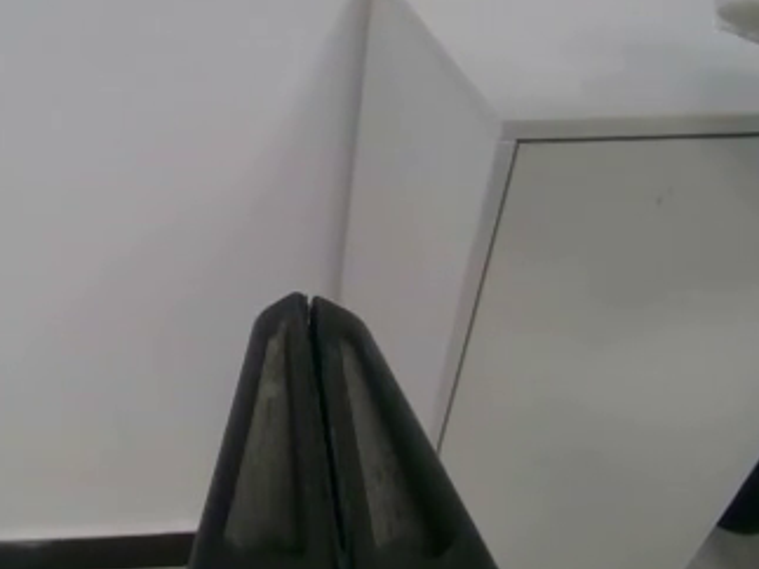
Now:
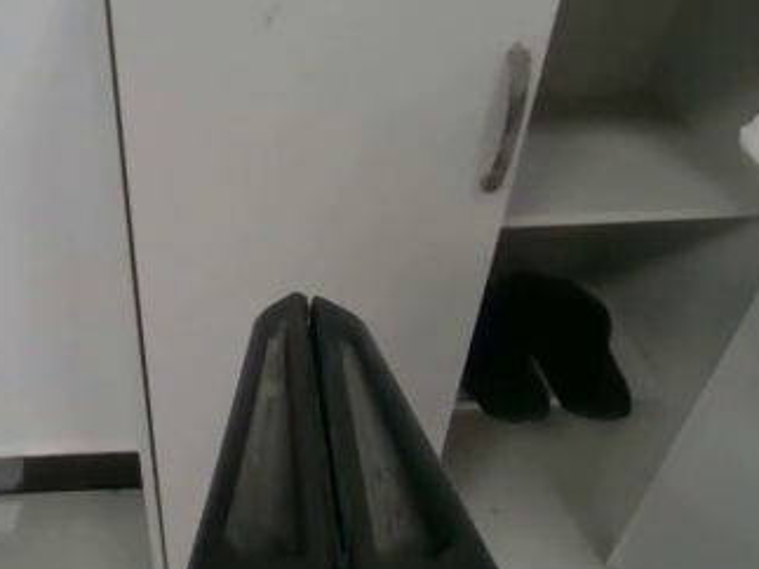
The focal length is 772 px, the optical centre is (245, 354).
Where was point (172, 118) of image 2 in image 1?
[531, 290]
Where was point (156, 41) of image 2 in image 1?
[541, 220]
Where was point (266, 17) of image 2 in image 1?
[659, 197]
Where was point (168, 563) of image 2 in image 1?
out of view
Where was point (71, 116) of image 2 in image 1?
[288, 216]
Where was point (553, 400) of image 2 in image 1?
out of view
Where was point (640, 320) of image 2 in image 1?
out of view
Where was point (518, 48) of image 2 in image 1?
out of view
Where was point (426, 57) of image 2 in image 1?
out of view
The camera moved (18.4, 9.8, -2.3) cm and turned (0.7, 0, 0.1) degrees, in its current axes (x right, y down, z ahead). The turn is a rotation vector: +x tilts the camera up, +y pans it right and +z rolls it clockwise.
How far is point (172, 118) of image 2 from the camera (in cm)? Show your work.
Same point in image 1: (531, 290)
Lens distortion: small
Corrected for the turn = (531, 290) rotated by (-0.7, 0, -0.1) degrees = (531, 299)
Parallax in x = 531 − 172 = 359 px
Pixels from centre = 531 − 245 = 286 px
Depth = (focal length × move right − pixels from centre × move ahead) / parallax = (772 × 18.4 − 286 × (-2.3)) / 359 = (14204.8 − (-657.8)) / 359 = 14862.6 / 359 = 41.4 cm
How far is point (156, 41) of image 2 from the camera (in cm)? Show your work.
Same point in image 1: (541, 220)
Lens distortion: small
Corrected for the turn = (541, 220) rotated by (-0.7, 0, -0.1) degrees = (540, 229)
Parallax in x = 540 − 156 = 384 px
Pixels from centre = 540 − 245 = 295 px
Depth = (focal length × move right − pixels from centre × move ahead) / parallax = (772 × 18.4 − 295 × (-2.3)) / 384 = (14204.8 − (-678.5)) / 384 = 14883.3 / 384 = 38.8 cm
